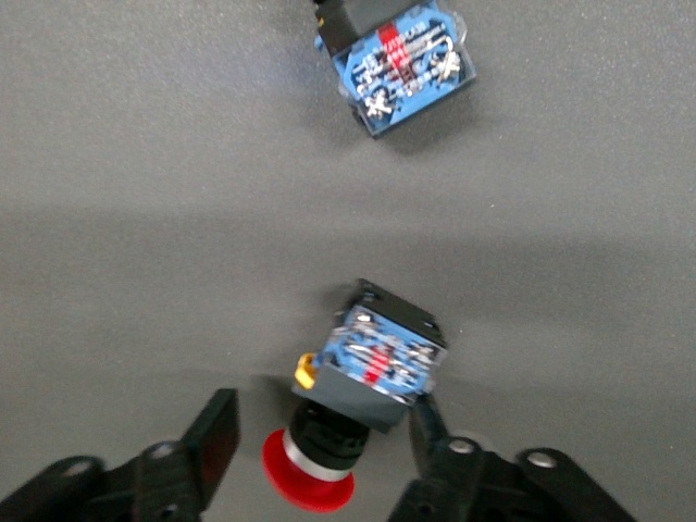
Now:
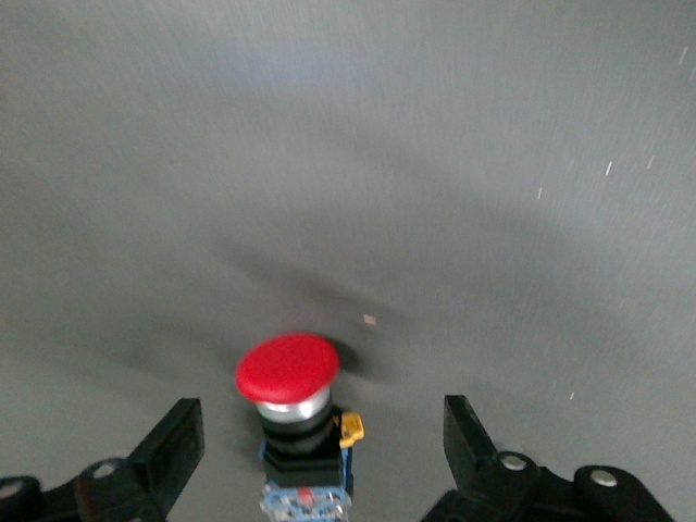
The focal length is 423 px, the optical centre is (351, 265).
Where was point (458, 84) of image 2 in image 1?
out of view
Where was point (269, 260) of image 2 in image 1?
out of view
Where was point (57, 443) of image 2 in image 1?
[91, 220]
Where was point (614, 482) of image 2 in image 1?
on the gripper
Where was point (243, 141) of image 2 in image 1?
out of view
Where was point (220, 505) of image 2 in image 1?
[311, 234]
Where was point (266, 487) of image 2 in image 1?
[342, 71]
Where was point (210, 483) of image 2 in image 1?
[286, 202]
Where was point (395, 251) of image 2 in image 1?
out of view
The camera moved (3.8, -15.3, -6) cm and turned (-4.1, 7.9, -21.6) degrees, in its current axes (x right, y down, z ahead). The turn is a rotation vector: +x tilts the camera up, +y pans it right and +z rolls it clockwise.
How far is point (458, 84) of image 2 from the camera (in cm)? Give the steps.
In image 1: out of view, so can't triangulate
Depth ≈ 14.3 cm
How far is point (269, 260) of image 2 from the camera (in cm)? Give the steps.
In image 1: out of view, so can't triangulate
Depth ≈ 16.7 cm
